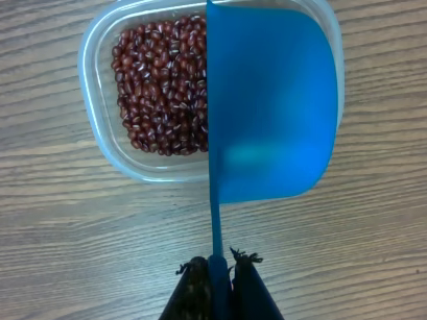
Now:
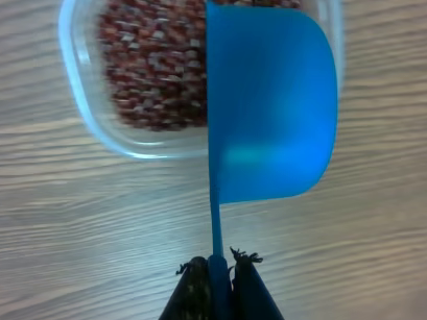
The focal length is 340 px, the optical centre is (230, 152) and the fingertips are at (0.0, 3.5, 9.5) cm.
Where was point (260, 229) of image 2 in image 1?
[265, 250]
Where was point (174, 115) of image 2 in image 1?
[183, 140]
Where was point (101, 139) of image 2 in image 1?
[112, 160]
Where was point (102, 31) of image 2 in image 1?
[119, 62]
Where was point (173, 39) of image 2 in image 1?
[185, 69]
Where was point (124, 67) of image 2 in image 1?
[138, 95]
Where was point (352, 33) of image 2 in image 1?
[352, 62]
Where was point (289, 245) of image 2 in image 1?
[293, 266]
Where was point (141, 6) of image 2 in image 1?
[155, 39]
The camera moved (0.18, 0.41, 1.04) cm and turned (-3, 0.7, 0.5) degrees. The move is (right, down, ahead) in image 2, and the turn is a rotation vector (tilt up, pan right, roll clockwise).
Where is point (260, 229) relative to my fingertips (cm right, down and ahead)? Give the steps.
Same point in image 1: (265, 250)
Lens distortion: small
Without the rotation = (265, 250) rotated by (3, -0.7, -0.5) degrees = (261, 231)
Shift in y = 231 - 229 = 2 px, too small to triangulate
Estimated depth ≈ 32.4 cm
Right of the camera = (x - centre x) × depth / focal length = (260 - 230) × 32.4 / 340 = 2.9 cm
Down from the camera = (y - centre y) × depth / focal length = (229 - 152) × 32.4 / 340 = 7.3 cm
From the fingertips = (right, down, depth) - fingertips = (2.9, 7.3, 32.4) - (0.0, 3.5, 9.5) = (2.9, 3.8, 22.9) cm
Between the fingers? no
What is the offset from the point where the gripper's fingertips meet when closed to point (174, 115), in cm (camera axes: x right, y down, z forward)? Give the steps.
Same point in image 1: (183, 140)
Lens distortion: small
Without the rotation = (183, 140) rotated by (3, -0.7, -0.5) degrees = (178, 123)
Shift in y = 123 - 115 = 8 px, too small to triangulate
Estimated depth ≈ 22.7 cm
Right of the camera = (x - centre x) × depth / focal length = (174 - 230) × 22.7 / 340 = -3.7 cm
Down from the camera = (y - centre y) × depth / focal length = (115 - 152) × 22.7 / 340 = -2.5 cm
From the fingertips = (right, down, depth) - fingertips = (-3.7, -2.5, 22.7) - (0.0, 3.5, 9.5) = (-3.7, -6.0, 13.2) cm
Between the fingers? no
